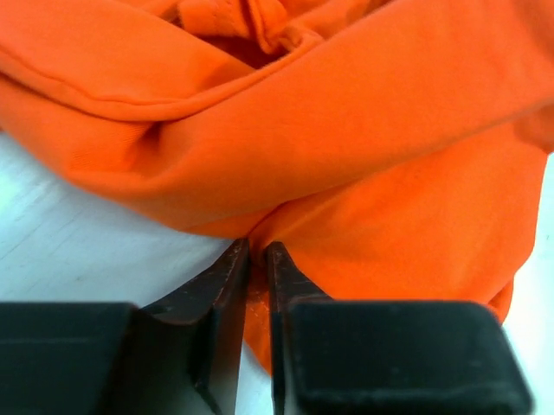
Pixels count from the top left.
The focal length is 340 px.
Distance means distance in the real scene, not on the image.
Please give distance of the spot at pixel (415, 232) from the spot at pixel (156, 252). ~11.8 cm
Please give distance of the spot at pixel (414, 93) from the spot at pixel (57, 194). ~12.8 cm
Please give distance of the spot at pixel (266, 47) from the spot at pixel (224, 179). ~6.2 cm
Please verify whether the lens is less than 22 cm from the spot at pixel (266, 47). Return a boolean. true
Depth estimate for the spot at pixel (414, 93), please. ~10.5 cm
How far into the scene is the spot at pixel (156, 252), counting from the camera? ~14.0 cm
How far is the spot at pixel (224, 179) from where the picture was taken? ~10.4 cm
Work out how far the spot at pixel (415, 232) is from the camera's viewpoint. ~16.0 cm
